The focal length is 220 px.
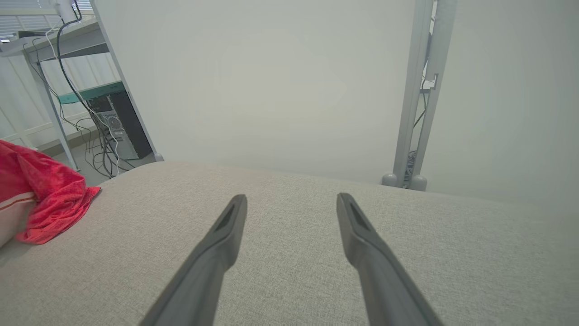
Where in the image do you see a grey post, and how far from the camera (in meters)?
(410,90), 0.520 meters

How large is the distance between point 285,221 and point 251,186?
13.0 cm

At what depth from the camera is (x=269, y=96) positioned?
0.660 meters

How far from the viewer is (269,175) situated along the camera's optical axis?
45.0cm

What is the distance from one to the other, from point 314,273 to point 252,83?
1.934 ft

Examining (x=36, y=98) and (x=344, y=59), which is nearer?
(x=344, y=59)

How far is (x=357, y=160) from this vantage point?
65.9 centimetres

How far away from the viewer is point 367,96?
22.00 inches

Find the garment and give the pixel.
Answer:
(41, 199)

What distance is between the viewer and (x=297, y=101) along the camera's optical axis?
63.5 cm

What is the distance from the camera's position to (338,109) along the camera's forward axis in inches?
23.78

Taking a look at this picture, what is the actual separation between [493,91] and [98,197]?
85.1 centimetres

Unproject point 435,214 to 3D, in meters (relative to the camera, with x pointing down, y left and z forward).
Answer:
(0.046, -0.201, 0.302)

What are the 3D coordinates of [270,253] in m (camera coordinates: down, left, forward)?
(0.085, 0.021, 0.262)

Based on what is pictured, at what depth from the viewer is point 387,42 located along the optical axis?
0.485 m

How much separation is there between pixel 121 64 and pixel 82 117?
1.981 metres

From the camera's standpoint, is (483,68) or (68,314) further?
(483,68)

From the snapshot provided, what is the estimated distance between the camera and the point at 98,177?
1.461 metres

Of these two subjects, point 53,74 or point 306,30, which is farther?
point 53,74
